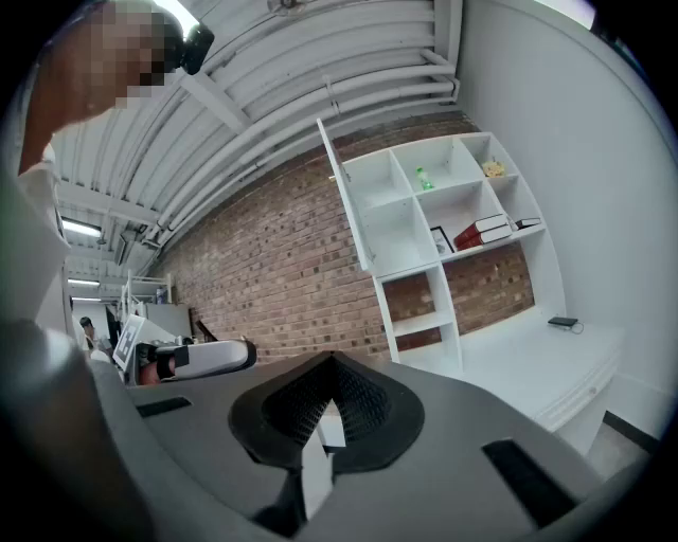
Q: 2000 millimeters: is the spot at [353, 333] farther than that from the camera?
A: No
Q: Has the spot at [257, 321] got more than 2600 millimeters of space between it and the camera?
A: No
Q: More than 430 millimeters between the camera and the spot at [399, 255]?
A: Yes
